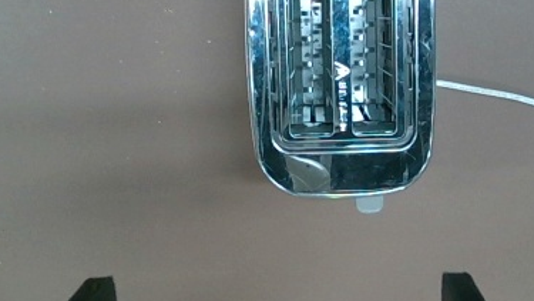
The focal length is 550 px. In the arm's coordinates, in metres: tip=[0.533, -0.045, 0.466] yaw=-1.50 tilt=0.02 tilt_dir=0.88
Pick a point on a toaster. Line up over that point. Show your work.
Toaster: at (342, 64)
Spot straight below the gripper: (304, 117)
Error right in the image: about 0.032 m
Error up in the image: about 0.044 m
Image right, in the arm's axes = (cos(yaw), sin(yaw)) = (cos(-1.50), sin(-1.50)) = (0.071, -0.997)
Image up, in the arm's axes = (-sin(yaw), cos(yaw)) = (0.997, 0.071)
Move = error right * image right + error up * image up = 0.032 * (0.071, -0.997) + 0.044 * (0.997, 0.071) = (0.046, -0.029) m
New position = tip + move = (0.533, -0.045) + (0.046, -0.029) = (0.579, -0.074) m
Length of the move = sqrt(0.046^2 + (-0.029)^2) = 0.054 m
Lined up before the move (within 0.02 m)? 0.054 >= 0.02, so no
